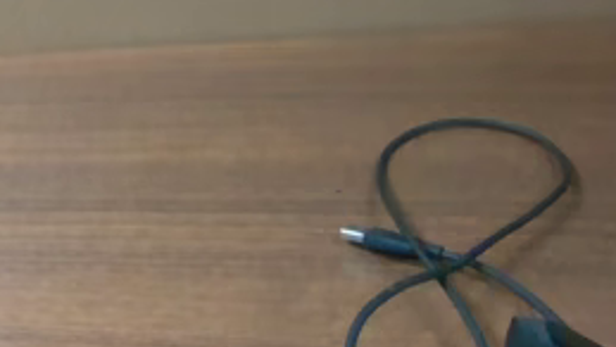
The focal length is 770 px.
Pixel [455, 200]: less than 30 centimetres from camera? Return a boolean.
=> false
Where along the depth axis is pixel [174, 8], counting from the camera? (in centimetres) A rough figure will do. Don't use digits.
=> sixty-two centimetres
Pixel [17, 186] vs pixel [327, 329]: is the first one farther from the camera? Return a boolean.
=> true
What's the spatial distance between pixel [327, 329] and pixel [17, 186]? (in centimetres) A rough figure will do. Don't use digits.
=> twenty-two centimetres
Give me the range from the camera to pixel [396, 155]. (in centimetres) A rough figure will do. Don't use digits.
=> forty-eight centimetres
How far from pixel [303, 43] is pixel [174, 8]? (in centimetres) A rough figure will do. Don't use digits.
=> eleven centimetres
Tell me the distance from the viewpoint to pixel [303, 43]. (in centimetres) A rough figure will do. Don't use digits.
=> sixty-one centimetres
